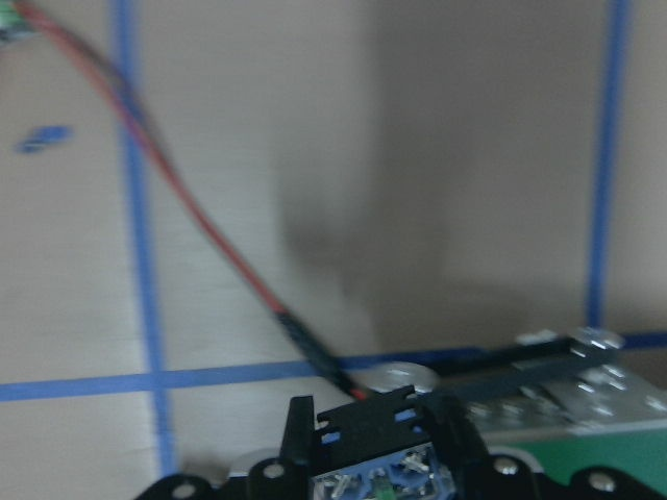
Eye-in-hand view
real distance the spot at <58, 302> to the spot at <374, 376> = 0.169 m.
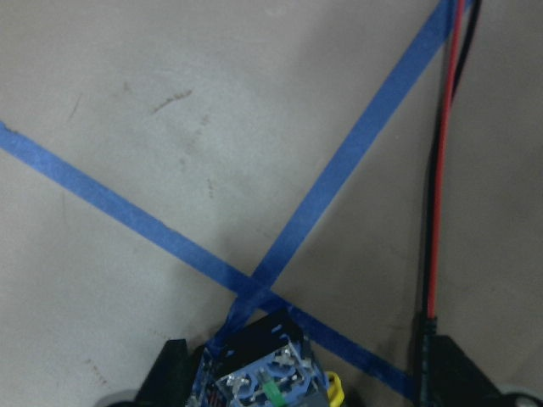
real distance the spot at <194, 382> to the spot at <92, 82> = 0.125 m.
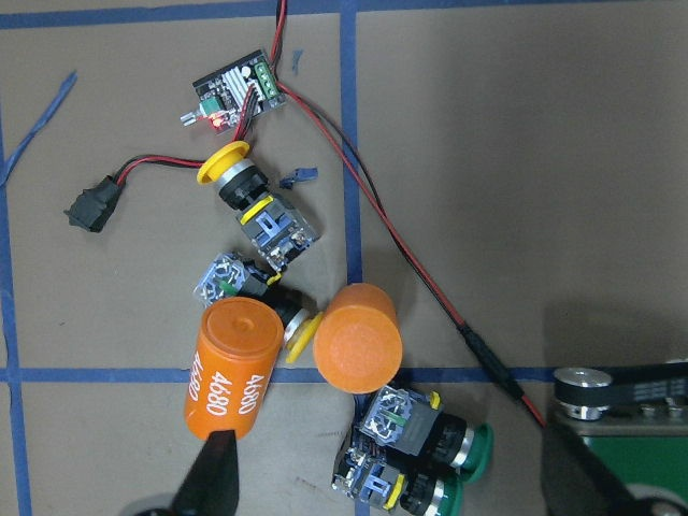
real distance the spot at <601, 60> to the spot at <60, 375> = 0.413 m.
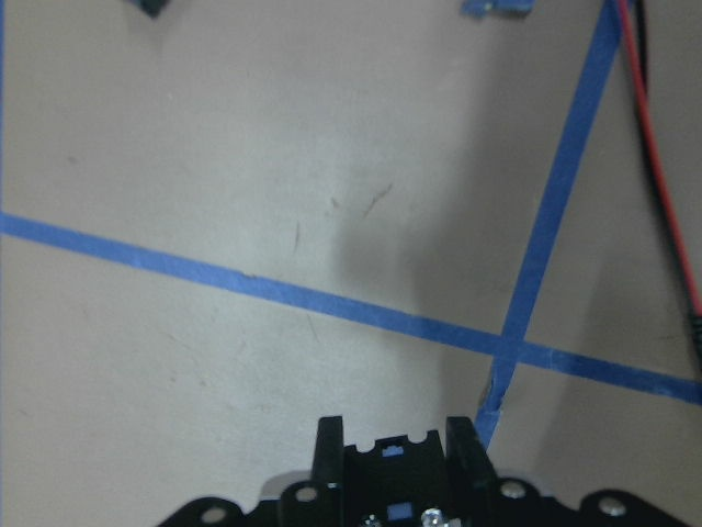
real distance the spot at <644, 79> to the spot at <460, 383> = 0.148 m.
